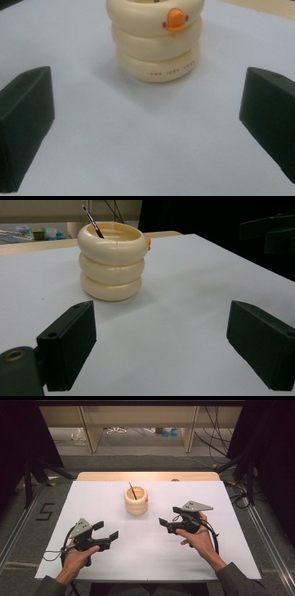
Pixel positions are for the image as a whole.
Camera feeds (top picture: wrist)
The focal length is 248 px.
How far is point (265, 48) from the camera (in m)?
0.31
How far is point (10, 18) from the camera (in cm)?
46.3
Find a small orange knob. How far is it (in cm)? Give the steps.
Pixel: (175, 20)
Edges: (172, 32), (179, 9)
Span in the image = √((179 − 172)² + (32 − 9)²) = 24 px
Actual span ≈ 2.1 cm
Distance from the camera = focal length × actual span / span in the image = 248 × 2.1 / 24 = 21.7 cm
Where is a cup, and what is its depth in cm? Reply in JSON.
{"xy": [154, 27], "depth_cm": 23.1}
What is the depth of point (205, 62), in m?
0.30
